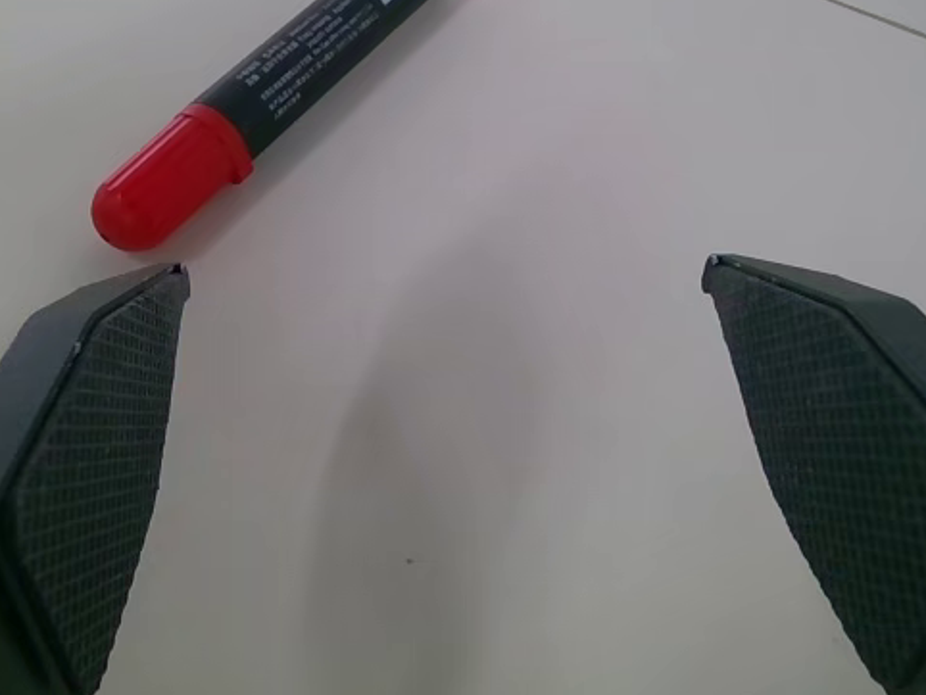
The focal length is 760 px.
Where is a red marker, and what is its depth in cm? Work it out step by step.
Pixel: (204, 152)
Edges: (250, 54), (303, 112)
Size in pixels = √((303 − 250)² + (112 − 54)²) = 79 px
Physical size ≈ 1.7 cm
Depth = focal length × physical size / size in pixels = 760 × 1.7 / 79 = 16.4 cm
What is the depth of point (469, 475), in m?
0.132
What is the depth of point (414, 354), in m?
0.145
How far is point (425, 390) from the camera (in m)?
0.141
